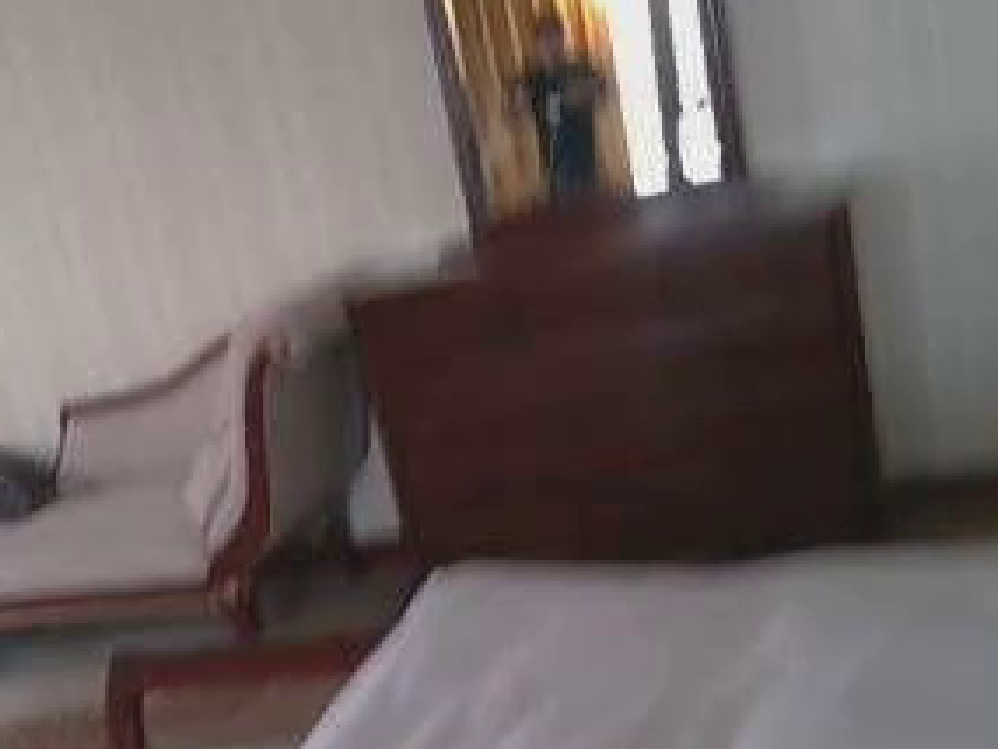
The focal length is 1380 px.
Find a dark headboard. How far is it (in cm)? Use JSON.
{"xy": [628, 383], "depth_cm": 312.3}
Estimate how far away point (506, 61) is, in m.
3.366
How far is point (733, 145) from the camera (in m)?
3.240
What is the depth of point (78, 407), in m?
4.154
